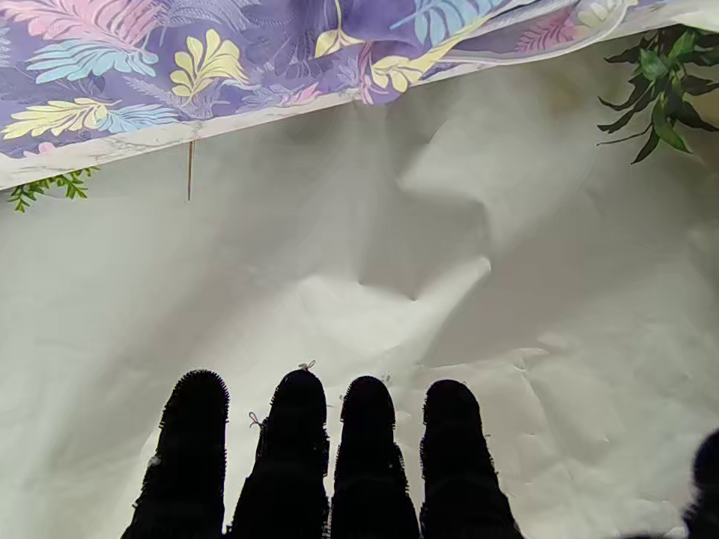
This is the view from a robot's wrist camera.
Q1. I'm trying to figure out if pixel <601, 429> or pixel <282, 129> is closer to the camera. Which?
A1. Pixel <282, 129>.

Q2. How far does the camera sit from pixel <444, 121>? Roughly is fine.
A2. Approximately 810 millimetres.

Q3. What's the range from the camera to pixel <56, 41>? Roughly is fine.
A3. Approximately 239 millimetres.

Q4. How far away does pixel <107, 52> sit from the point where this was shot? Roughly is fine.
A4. Approximately 267 millimetres.

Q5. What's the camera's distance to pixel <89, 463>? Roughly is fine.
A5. Approximately 610 millimetres.

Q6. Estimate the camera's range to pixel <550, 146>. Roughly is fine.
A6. Approximately 866 millimetres.

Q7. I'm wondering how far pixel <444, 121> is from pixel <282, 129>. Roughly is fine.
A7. Approximately 326 millimetres.

